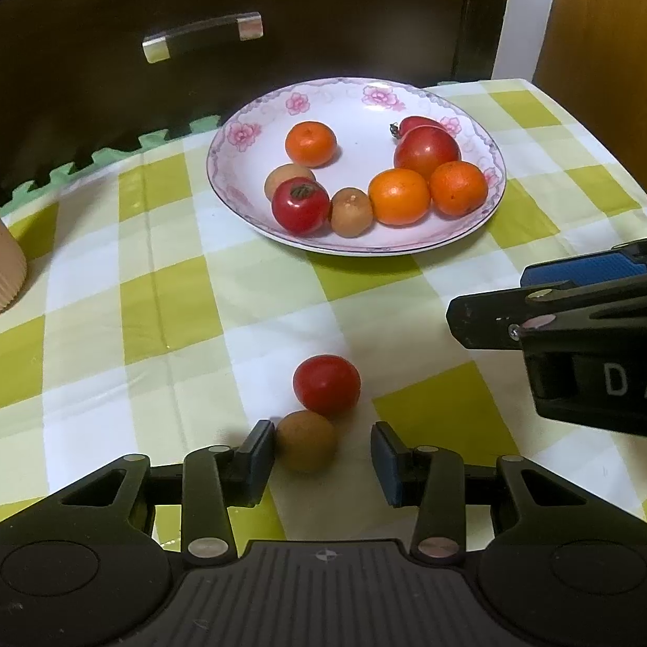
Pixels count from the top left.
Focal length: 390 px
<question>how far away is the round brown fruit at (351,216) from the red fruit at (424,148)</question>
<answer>It's about 0.062 m.</answer>
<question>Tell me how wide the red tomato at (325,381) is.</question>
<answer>Roughly 0.028 m.</answer>
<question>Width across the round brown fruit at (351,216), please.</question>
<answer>I'd put it at 0.022 m.</answer>
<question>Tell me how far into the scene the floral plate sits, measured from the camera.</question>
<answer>It's roughly 0.260 m from the lens.</answer>
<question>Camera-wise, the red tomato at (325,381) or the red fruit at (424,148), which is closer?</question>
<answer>The red tomato, by the look of it.</answer>
